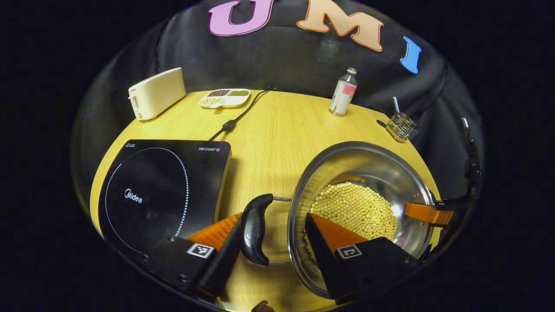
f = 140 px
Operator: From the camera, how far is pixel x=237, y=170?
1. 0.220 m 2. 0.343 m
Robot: 1
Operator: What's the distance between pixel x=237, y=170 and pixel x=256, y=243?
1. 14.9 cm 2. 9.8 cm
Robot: 1
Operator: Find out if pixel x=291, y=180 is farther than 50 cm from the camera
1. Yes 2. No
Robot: 2
